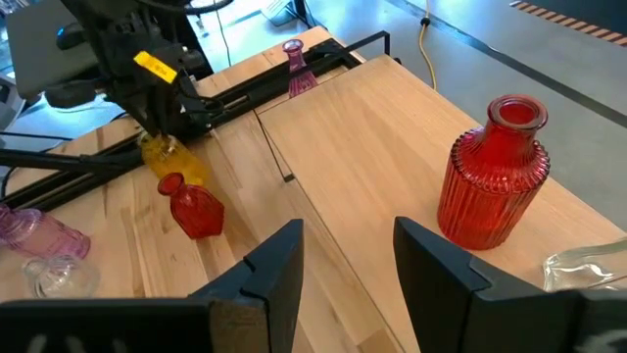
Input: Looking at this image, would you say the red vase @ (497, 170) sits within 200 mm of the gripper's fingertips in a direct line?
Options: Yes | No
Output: Yes
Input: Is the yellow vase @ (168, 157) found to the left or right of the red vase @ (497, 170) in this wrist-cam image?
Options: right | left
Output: left
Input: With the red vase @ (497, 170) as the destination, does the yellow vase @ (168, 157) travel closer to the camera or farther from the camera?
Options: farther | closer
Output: closer
